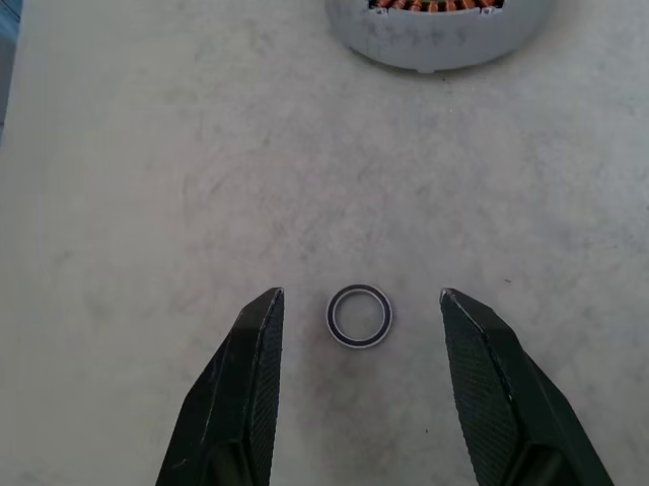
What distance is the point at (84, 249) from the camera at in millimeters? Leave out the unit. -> 151
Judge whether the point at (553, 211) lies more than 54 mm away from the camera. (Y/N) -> Y
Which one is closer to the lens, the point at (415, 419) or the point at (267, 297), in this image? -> point at (267, 297)
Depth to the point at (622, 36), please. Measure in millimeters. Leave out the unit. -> 144
